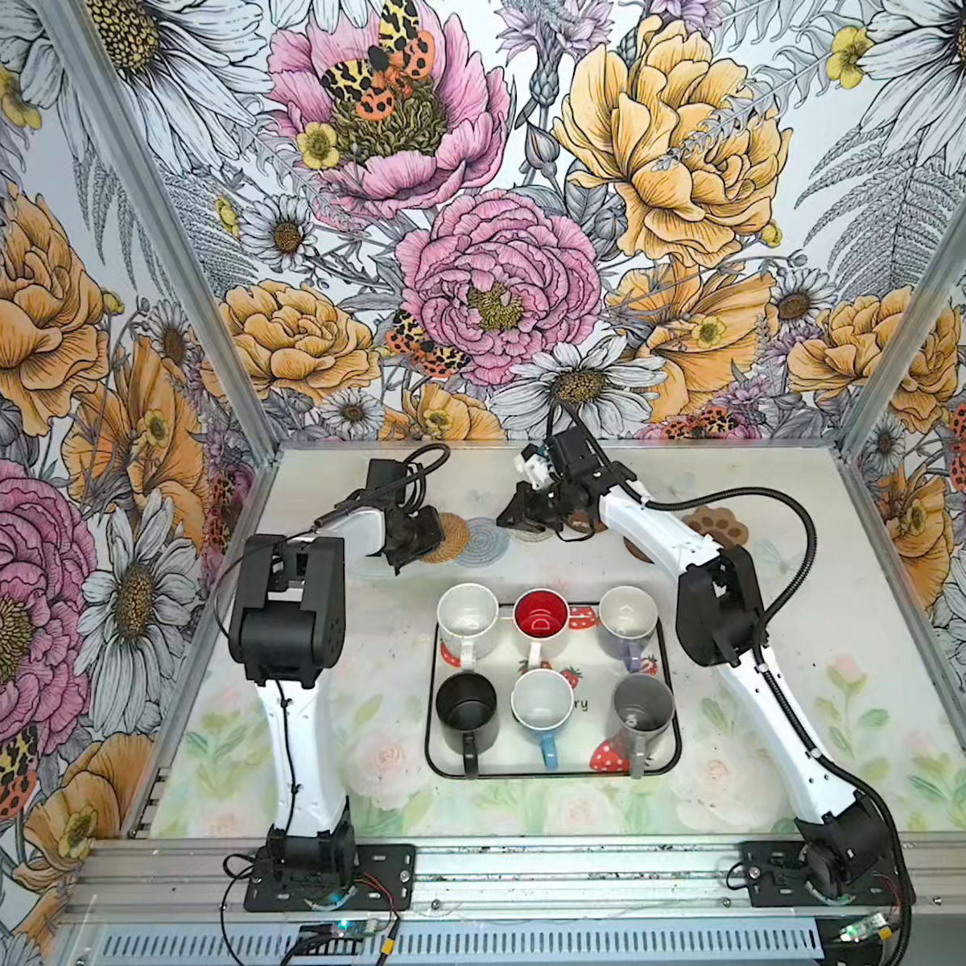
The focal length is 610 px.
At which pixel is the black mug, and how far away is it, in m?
(466, 707), 0.875 m
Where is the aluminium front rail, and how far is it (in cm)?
(106, 881), 76.7 cm
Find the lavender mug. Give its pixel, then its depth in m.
(627, 618), 0.966 m
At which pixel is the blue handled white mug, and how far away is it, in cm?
(542, 700), 85.9 cm
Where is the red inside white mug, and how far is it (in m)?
(541, 616), 0.965 m
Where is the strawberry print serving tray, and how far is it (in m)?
(579, 711), 0.892 m
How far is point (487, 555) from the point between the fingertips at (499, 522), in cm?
6.5
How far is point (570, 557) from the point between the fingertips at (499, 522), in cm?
13.9
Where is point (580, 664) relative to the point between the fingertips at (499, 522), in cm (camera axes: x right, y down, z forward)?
13.1, 21.3, -12.3
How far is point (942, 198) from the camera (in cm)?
92.1
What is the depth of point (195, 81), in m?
0.802
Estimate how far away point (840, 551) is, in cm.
109.1
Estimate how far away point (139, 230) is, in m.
0.890
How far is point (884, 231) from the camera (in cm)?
96.1
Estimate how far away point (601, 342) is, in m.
1.116
